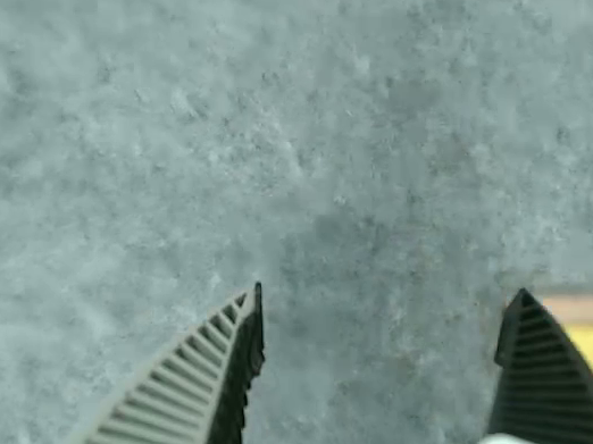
Question: Find the distance between the spot at pixel (48, 388) and the camera. (Unit: centimeters)
Answer: 15.8cm

Question: The spot at pixel (164, 243) closer than 30cm to the lens? Return a boolean.
Answer: true

Question: Need depth of the spot at pixel (535, 28) from the camera. (Unit: centimeters)
Answer: 20.4cm

